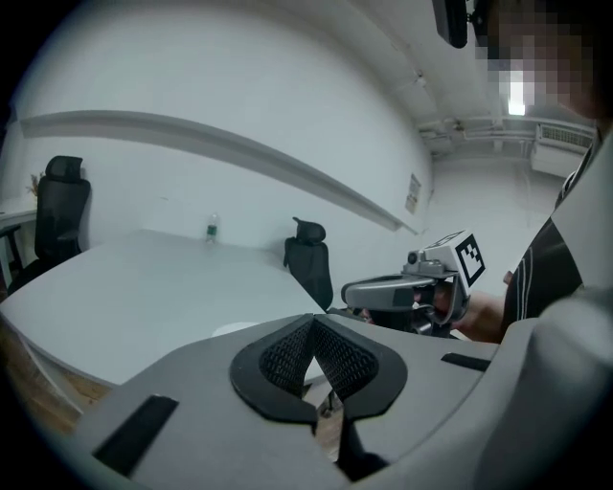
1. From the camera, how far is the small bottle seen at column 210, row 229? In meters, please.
Depth: 0.870 m.
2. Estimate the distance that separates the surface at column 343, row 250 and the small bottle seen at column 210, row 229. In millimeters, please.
Straight line: 1293 mm.
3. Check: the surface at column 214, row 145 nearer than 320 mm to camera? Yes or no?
No.
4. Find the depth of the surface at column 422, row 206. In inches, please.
The camera is 85.2 in from the surface at column 422, row 206.
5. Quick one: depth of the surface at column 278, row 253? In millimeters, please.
It's 1185 mm away.
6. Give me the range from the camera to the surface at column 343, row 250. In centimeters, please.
159.7 cm, roughly.
